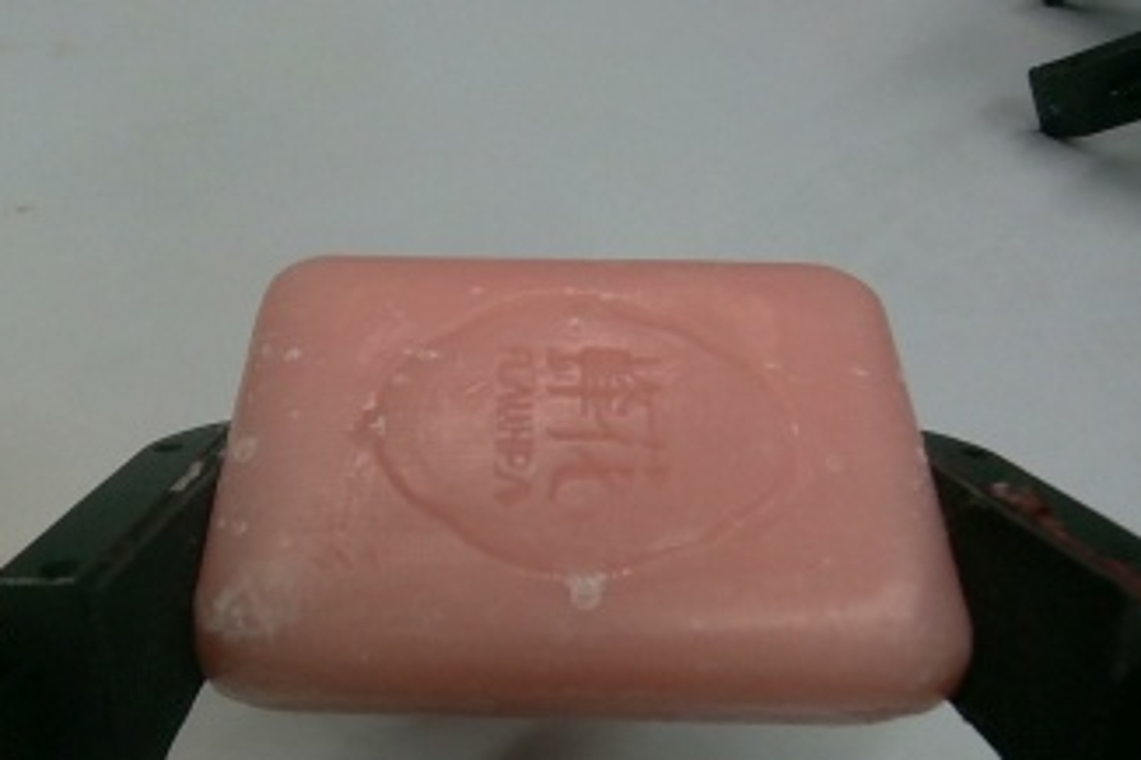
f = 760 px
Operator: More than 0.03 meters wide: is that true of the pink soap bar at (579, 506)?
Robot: yes
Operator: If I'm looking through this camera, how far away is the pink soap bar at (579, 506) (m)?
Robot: about 0.074 meters
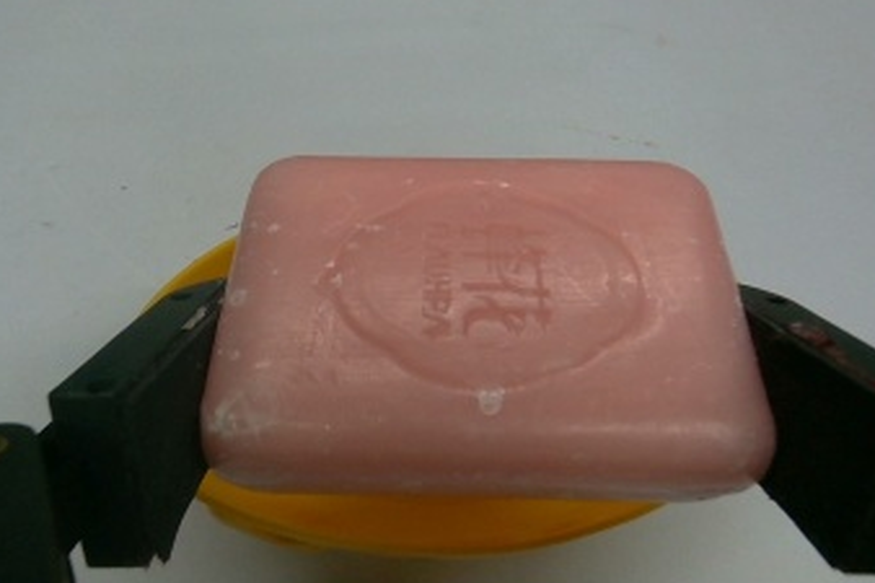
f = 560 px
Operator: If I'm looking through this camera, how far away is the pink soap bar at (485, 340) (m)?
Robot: about 0.074 meters
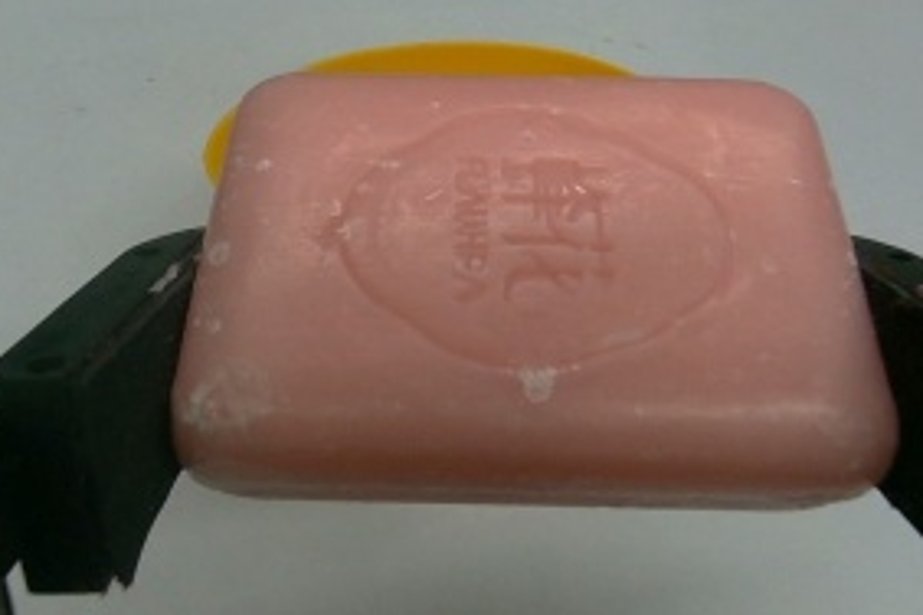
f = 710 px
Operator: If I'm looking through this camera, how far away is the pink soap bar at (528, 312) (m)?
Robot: about 0.074 meters
